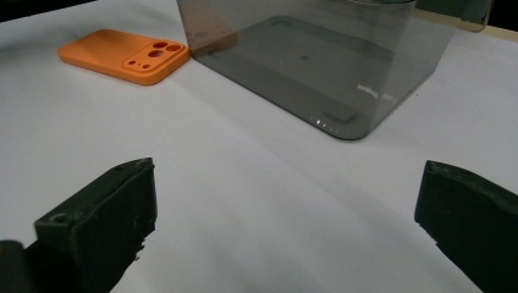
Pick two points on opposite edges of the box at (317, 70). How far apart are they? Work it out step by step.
True size ≈ 21.2 cm
Opposite edges: (214, 70), (434, 70)
Size in the image = 434 - 214 = 220 px
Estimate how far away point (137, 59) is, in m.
0.283
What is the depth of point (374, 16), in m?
0.138
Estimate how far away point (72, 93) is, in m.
0.271
